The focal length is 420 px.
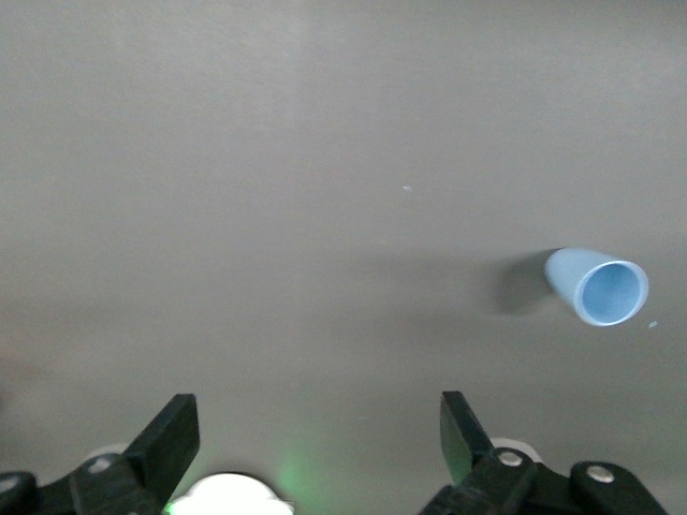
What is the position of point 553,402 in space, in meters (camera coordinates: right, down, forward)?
(0.312, 0.213, 0.624)

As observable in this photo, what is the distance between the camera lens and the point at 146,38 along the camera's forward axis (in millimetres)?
477

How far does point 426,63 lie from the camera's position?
19.30 inches

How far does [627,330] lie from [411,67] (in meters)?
0.476

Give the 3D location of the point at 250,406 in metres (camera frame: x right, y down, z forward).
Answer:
(-0.143, 0.214, 0.616)

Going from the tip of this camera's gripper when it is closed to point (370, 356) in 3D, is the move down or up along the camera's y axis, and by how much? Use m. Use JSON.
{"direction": "down", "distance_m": 0.073}

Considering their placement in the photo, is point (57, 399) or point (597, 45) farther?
point (57, 399)

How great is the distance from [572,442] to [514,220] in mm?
376

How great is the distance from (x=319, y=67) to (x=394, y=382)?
43.7 cm

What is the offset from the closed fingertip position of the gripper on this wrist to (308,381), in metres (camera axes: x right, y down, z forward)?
(-0.045, 0.112, 0.442)

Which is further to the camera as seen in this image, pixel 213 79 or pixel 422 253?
pixel 422 253

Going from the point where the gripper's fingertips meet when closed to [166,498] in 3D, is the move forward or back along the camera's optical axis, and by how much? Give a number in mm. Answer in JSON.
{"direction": "back", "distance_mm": 35}

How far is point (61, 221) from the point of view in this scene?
534 millimetres

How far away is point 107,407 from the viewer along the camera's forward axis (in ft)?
2.012

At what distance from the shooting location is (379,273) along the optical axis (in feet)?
1.842

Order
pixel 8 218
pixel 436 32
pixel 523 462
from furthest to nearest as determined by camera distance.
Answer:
pixel 8 218, pixel 436 32, pixel 523 462

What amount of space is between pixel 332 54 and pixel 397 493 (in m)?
0.651

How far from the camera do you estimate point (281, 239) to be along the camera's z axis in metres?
0.546

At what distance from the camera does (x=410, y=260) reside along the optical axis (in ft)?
1.829

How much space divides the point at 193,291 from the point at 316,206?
20.4 centimetres

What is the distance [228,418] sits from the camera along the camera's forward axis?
2.040ft

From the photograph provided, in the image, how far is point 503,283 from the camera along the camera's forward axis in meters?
0.570

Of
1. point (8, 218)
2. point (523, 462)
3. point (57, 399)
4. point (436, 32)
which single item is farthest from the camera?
point (57, 399)

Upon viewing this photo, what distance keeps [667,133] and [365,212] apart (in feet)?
1.282

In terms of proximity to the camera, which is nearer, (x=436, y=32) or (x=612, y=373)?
(x=436, y=32)

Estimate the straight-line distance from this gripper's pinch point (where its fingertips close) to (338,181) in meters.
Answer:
0.398

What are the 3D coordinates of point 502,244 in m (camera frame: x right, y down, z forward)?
(0.208, -0.024, 0.554)
